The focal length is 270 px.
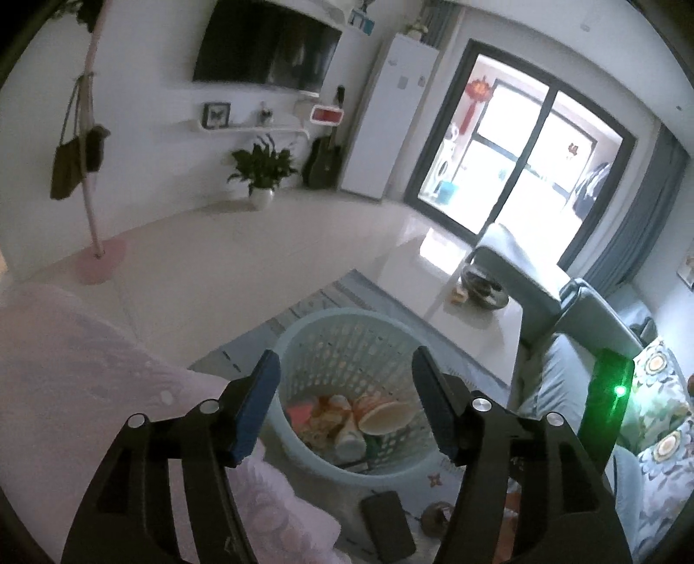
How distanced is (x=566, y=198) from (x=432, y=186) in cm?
161.5

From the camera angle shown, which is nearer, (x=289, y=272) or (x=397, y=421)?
(x=397, y=421)

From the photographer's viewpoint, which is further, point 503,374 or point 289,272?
point 289,272

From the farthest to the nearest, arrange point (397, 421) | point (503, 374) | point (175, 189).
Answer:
point (175, 189)
point (503, 374)
point (397, 421)

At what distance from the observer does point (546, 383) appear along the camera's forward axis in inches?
39.65

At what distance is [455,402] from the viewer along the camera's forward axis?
0.076m

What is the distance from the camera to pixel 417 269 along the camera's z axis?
1.049 metres

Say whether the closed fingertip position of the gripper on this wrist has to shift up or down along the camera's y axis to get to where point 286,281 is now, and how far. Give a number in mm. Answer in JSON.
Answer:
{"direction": "up", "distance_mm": 67}

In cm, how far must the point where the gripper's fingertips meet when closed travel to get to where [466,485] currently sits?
9.1

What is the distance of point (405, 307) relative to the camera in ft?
2.731

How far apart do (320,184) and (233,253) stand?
128.5 centimetres

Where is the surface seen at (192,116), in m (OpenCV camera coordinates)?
(-0.876, -0.977, 1.104)

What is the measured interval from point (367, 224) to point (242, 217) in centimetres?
96.6

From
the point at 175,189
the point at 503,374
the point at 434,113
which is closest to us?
the point at 503,374

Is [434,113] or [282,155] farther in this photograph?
[434,113]

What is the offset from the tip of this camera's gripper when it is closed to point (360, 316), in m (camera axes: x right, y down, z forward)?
(0.021, 0.007, 0.264)

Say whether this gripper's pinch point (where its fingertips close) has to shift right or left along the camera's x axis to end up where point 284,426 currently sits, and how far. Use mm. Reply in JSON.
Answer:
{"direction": "left", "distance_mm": 64}

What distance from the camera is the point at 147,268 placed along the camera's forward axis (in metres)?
1.048

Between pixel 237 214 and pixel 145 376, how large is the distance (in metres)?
1.699

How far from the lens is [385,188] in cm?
243.7

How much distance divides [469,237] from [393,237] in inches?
42.86

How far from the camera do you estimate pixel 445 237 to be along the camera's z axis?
97.21 inches

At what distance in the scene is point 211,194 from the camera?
157.9 centimetres

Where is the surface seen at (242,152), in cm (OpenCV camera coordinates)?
(-67.8, -88.7, 148.7)

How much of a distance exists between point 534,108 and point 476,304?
2.921 metres

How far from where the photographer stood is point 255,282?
124.0cm

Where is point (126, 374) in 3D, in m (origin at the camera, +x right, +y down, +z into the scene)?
(-0.161, 0.063, 0.138)
